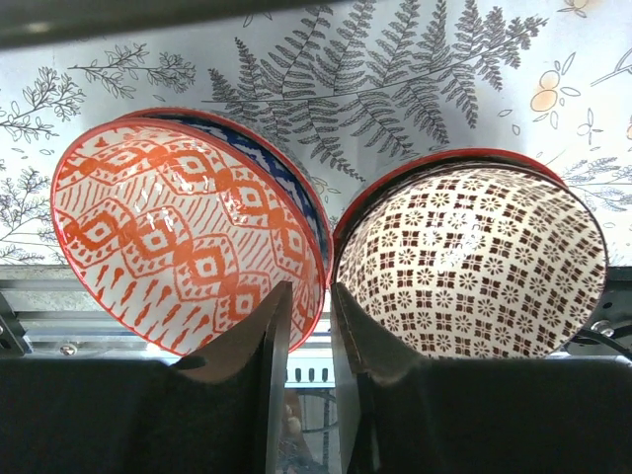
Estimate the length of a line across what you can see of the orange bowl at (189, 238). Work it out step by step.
Actual size: about 11.8 cm
Edge pixels: (73, 143), (300, 342)
Size in the image = sqrt((300 - 73)^2 + (342 - 143)^2) = 302 px
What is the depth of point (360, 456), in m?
0.07
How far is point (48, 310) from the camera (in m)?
0.27
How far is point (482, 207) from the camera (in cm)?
18.1
